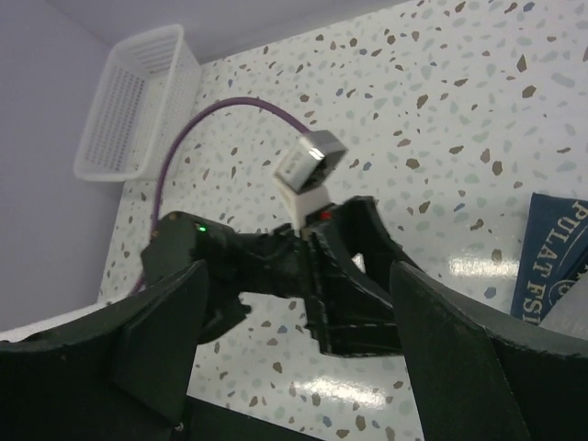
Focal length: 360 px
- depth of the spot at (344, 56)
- 64.5 centimetres.
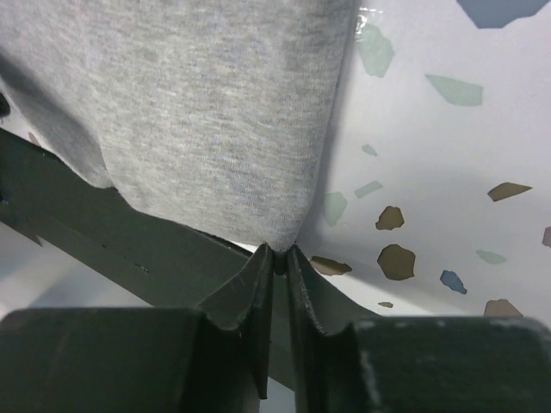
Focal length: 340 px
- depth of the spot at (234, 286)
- 9.6 centimetres.
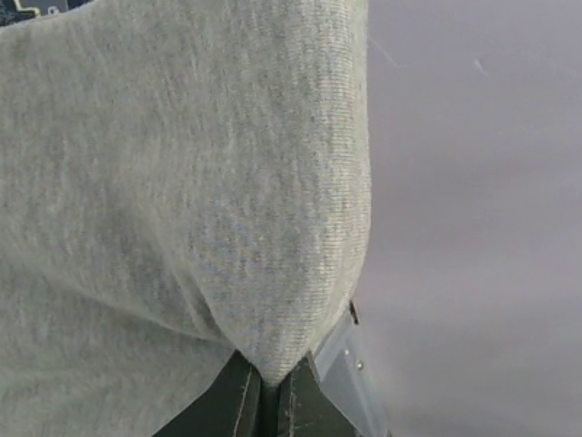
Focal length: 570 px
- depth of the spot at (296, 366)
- 11.7 centimetres.
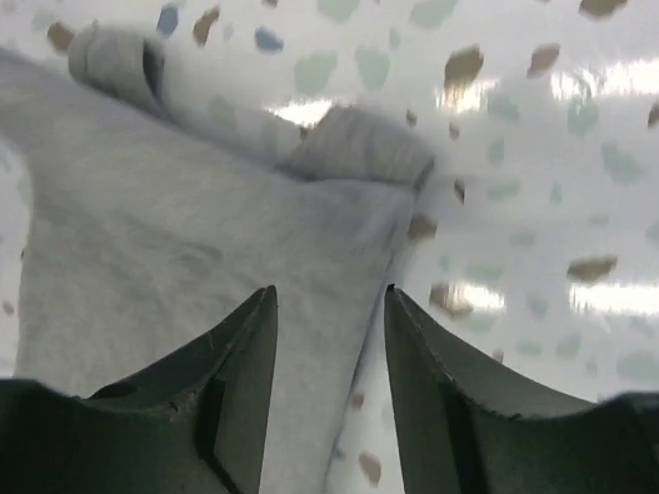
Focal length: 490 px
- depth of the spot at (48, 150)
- 27.3 centimetres.
